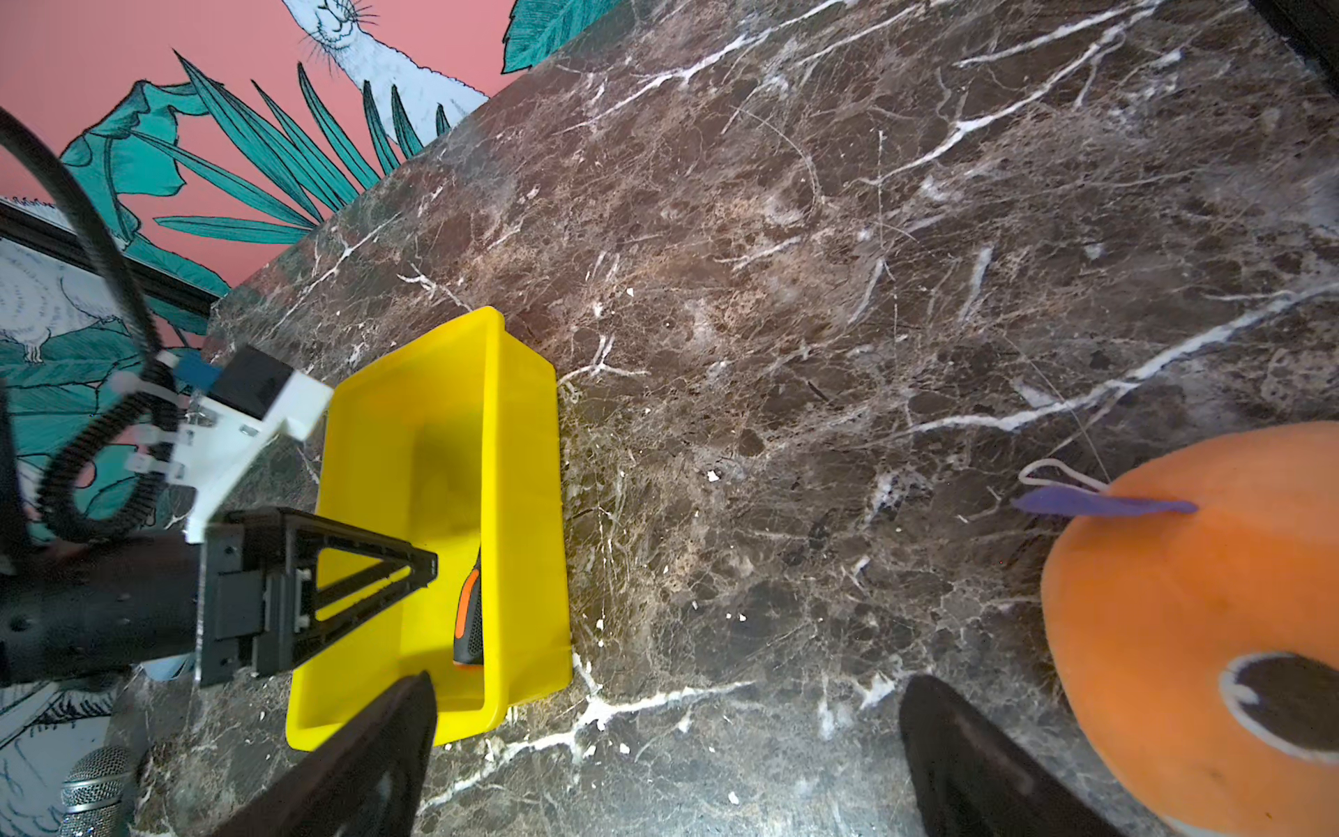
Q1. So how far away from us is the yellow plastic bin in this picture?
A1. 41 cm

